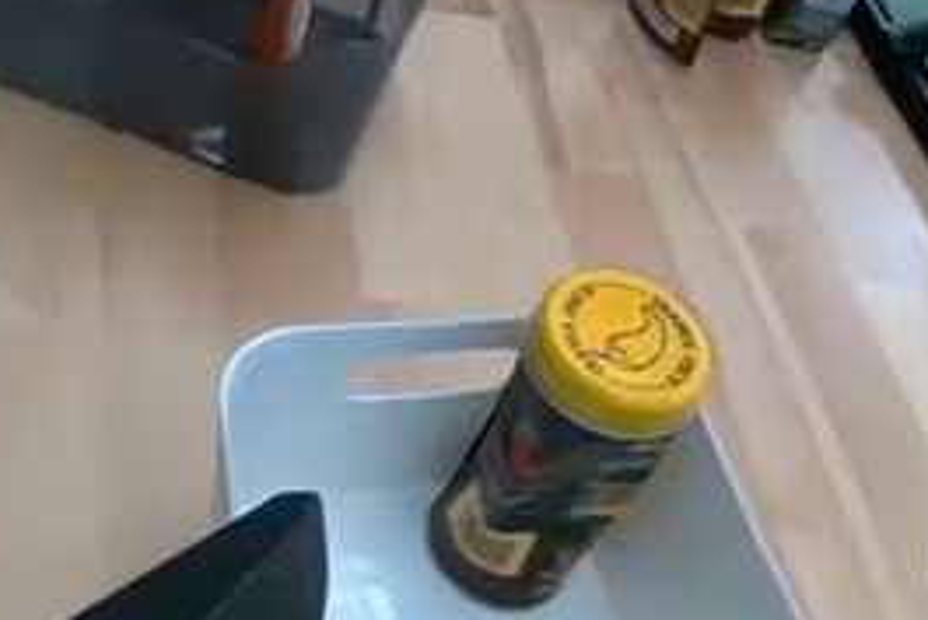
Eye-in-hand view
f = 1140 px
Operator: Which direction should the green-lidded jar at column 814, row 5 be pushed, away from the camera or toward the camera, so it ends up the same distance from the lens as the yellow-lidded jar at column 597, row 408?
Robot: Toward the camera.
Operator: If objects are stored in an array ordered by image column, with index 0 at the left, which gets the last index: the green-lidded jar at column 814, row 5 or the yellow-lidded jar at column 597, row 408?
Robot: The green-lidded jar.
Operator: Which side of the green-lidded jar at column 814, row 5 do I nudge, left or right, so it ends up farther from the middle of the image?
Robot: Left.
